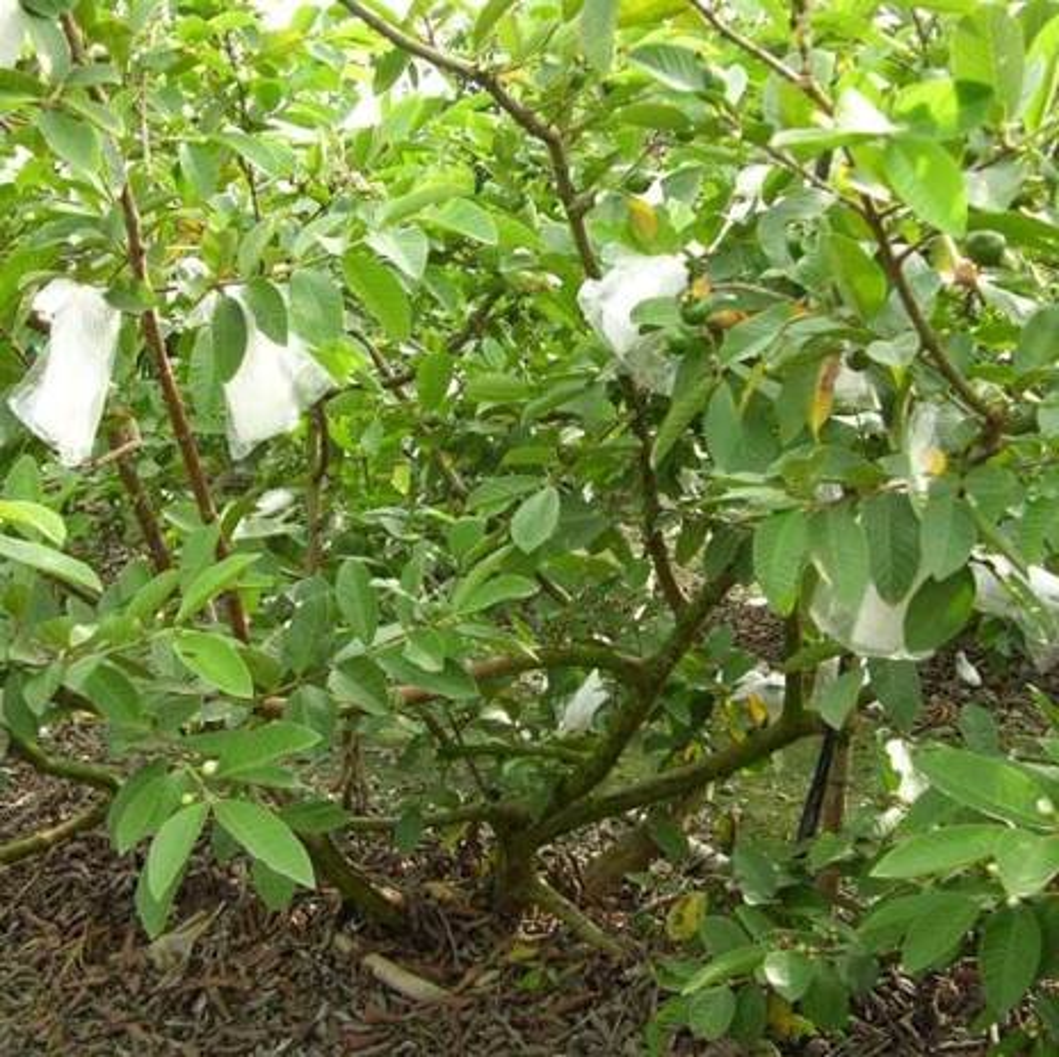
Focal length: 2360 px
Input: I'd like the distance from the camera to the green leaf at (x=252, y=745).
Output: Approx. 2.16 metres.
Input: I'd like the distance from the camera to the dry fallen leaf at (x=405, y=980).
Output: Approx. 3.32 metres.
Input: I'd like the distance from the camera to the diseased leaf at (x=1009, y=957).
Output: Approx. 2.24 metres.
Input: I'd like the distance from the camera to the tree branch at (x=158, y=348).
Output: Approx. 2.52 metres.
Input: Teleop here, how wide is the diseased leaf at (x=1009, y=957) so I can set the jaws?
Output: Approx. 0.06 metres.
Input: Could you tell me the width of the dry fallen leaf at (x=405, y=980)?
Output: Approx. 0.03 metres.
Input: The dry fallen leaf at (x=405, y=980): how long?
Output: Approx. 0.13 metres.
